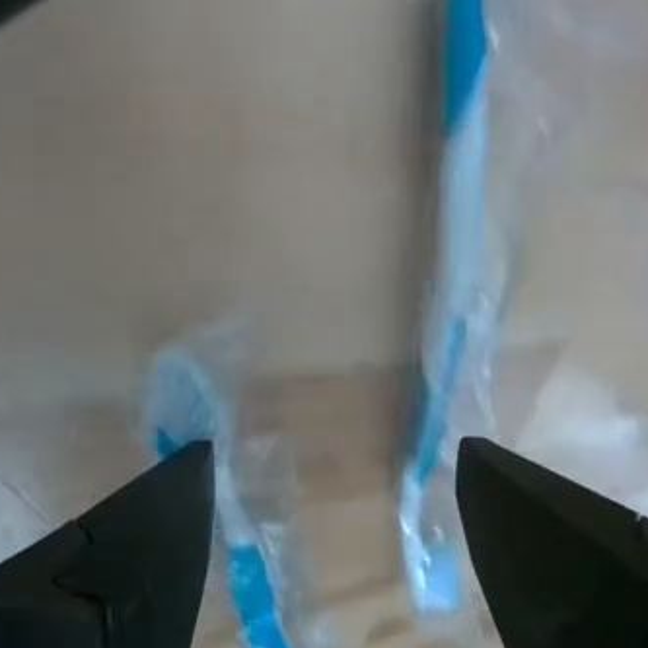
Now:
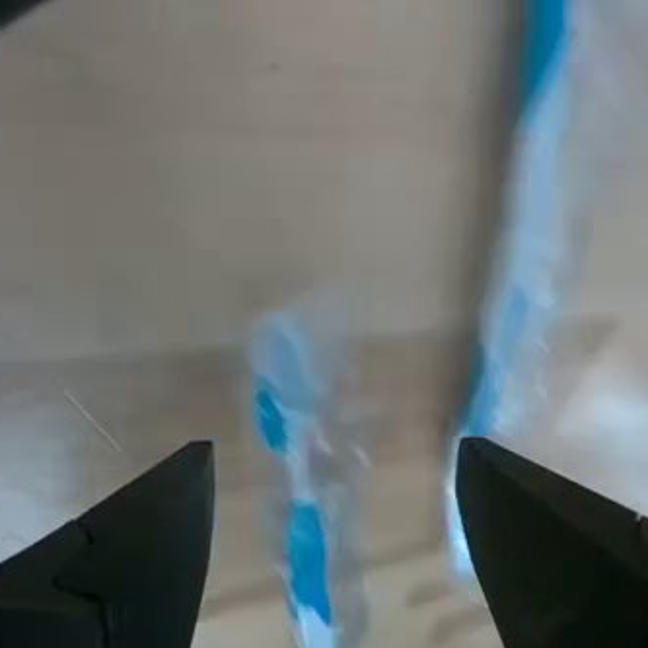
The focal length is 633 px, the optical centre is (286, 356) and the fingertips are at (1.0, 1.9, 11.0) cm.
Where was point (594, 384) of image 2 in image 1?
[548, 407]
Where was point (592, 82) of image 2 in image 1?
[517, 94]
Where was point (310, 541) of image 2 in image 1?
[254, 586]
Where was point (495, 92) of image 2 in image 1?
[417, 111]
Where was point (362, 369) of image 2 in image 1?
[287, 404]
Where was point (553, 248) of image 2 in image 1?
[491, 265]
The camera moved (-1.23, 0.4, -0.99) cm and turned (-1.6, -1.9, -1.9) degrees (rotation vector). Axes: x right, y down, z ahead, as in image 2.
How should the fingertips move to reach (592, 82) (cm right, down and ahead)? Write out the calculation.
In image 1: (517, 94)
Lens distortion: small
Without the rotation = (517, 94) rotated by (1.6, 1.9, 1.9) degrees = (553, 78)
Disparity in x = 553 − 592 = -39 px
Pixels from centre = 553 − 286 = 267 px
Depth = (focal length × move right − pixels from centre × move ahead) ÷ disparity = (633 × (-1.23) − 267 × (-0.99)) ÷ (-39) = (-778.59 − (-264.33)) ÷ (-39) = -514.26 ÷ (-39) = 13.2 cm
Right of the camera = (x − centre x) × depth ÷ focal length = (592 − 286) × 13.2 ÷ 633 = 6.4 cm
Down from the camera = (y − centre y) × depth ÷ focal length = (82 − 356) × 13.2 ÷ 633 = -5.7 cm
Offset = (right, down, depth) − fingertips = (6.4, -5.7, 13.2) − (1.0, 1.9, 11.0) = (5.4, -7.6, 2.2) cm
Between the fingers? no
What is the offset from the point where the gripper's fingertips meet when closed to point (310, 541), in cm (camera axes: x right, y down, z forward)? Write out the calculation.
In image 1: (254, 586)
Lens distortion: small
Without the rotation = (254, 586) rotated by (1.6, 1.9, 1.9) degrees = (268, 565)
Disparity in x = 268 − 310 = -42 px
Pixels from centre = 268 − 286 = -18 px
Depth = (focal length × move right − pixels from centre × move ahead) ÷ disparity = (633 × (-1.23) − (-18) × (-0.99)) ÷ (-42) = (-778.59 − 17.82) ÷ (-42) = -796.41 ÷ (-42) = 19.0 cm
Right of the camera = (x − centre x) × depth ÷ focal length = (310 − 286) × 19.0 ÷ 633 = 0.7 cm
Down from the camera = (y − centre y) × depth ÷ focal length = (541 − 356) × 19.0 ÷ 633 = 5.6 cm
Offset = (right, down, depth) − fingertips = (0.7, 5.6, 19.0) − (1.0, 1.9, 11.0) = (-0.3, 3.7, 8.0) cm
Between the fingers? no
